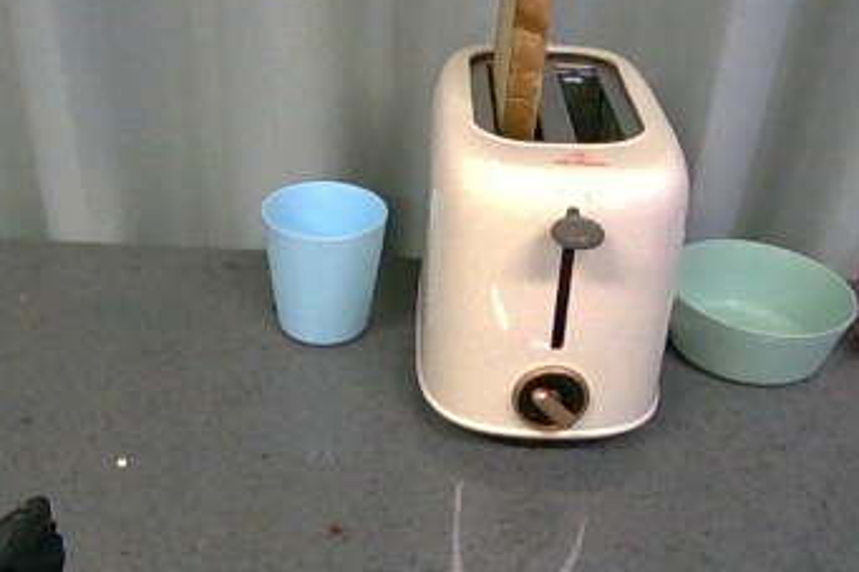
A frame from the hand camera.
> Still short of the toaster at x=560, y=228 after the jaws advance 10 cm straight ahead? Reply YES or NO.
YES
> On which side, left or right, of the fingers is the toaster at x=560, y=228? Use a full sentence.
The toaster at x=560, y=228 is positioned to the gripper's right.
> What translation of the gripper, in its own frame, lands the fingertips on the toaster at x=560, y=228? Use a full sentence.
Go 7.4 cm to the right, 12.5 cm down and 34.8 cm forward.
